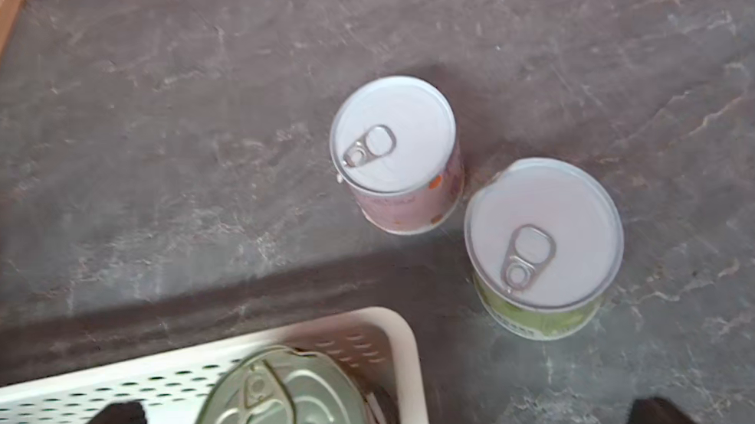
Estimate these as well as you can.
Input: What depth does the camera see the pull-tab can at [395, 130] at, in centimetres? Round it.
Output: 31 cm
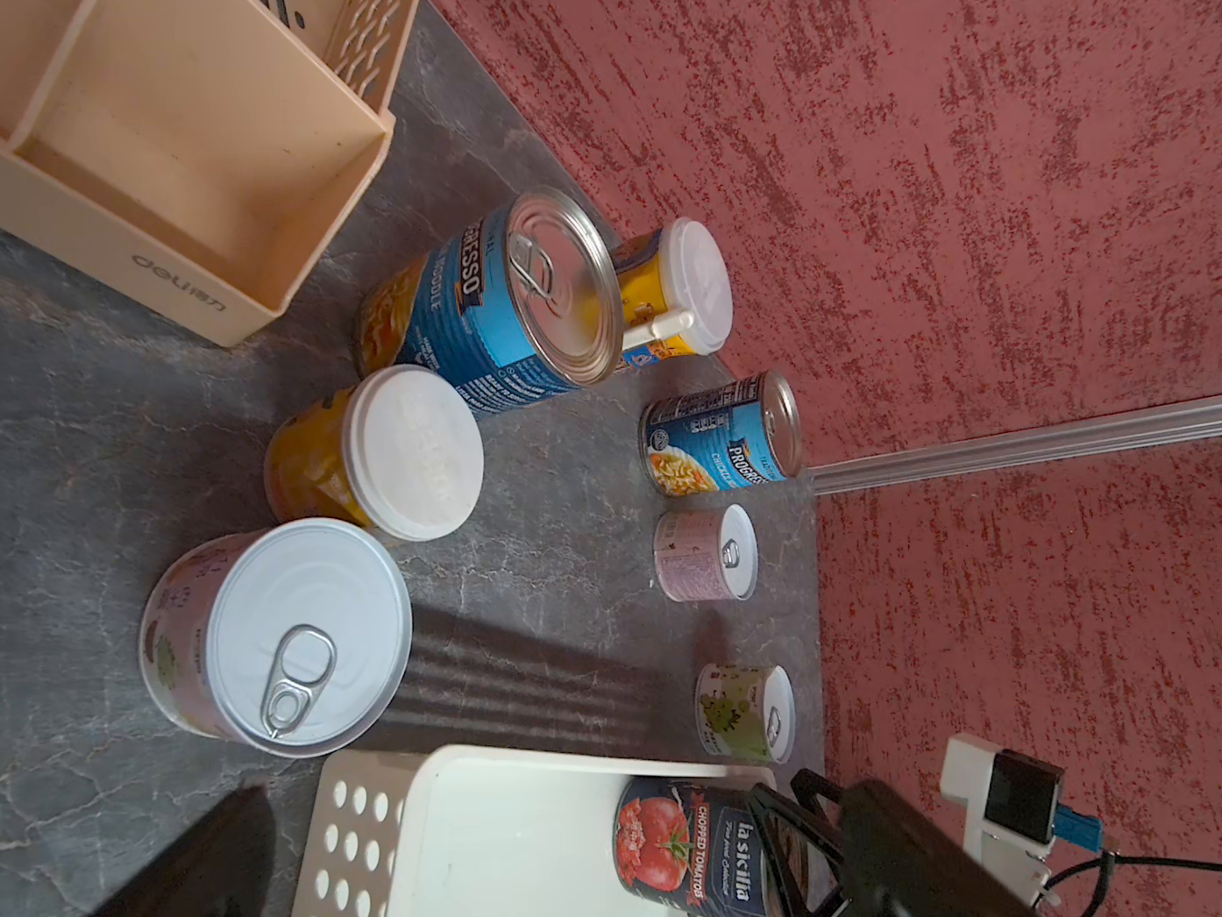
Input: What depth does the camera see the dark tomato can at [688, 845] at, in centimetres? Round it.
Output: 38 cm
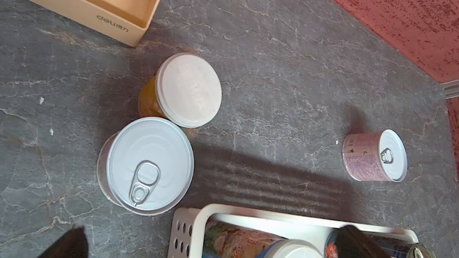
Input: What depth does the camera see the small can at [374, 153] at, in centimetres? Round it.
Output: 40 cm
